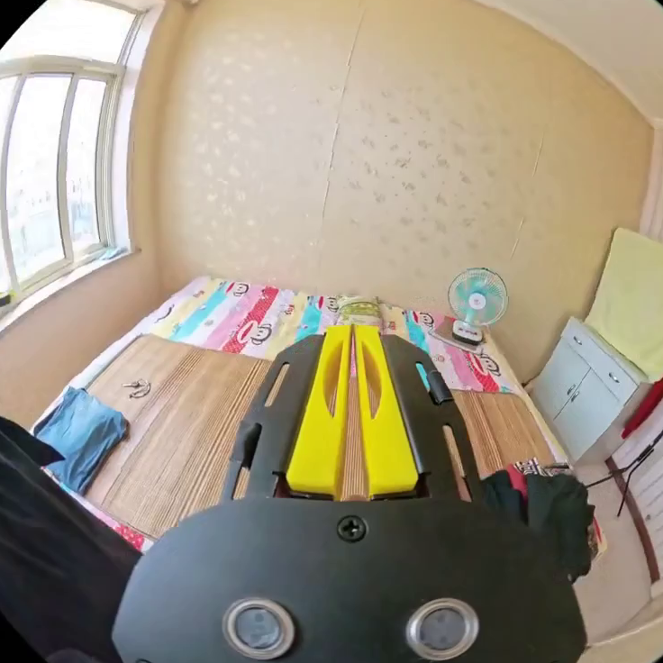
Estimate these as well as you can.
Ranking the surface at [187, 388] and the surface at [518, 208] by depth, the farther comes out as the surface at [518, 208].
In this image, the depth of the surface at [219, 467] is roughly 0.710 meters.
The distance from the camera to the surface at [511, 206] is 1.346 meters.
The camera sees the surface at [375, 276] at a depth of 1.746 meters.
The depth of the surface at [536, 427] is 0.936 meters.
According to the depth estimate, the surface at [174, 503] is 0.571 meters from the camera.
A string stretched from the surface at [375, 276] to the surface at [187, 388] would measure 1.362 meters.
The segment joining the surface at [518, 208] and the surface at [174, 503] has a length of 2.370 meters.
